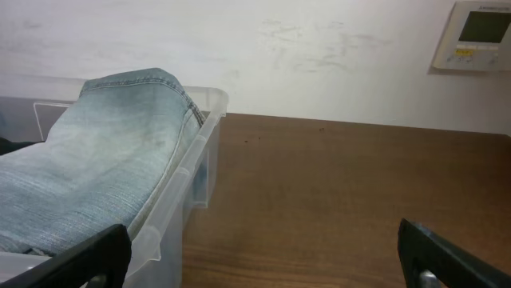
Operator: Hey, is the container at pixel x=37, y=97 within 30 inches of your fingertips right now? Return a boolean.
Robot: true
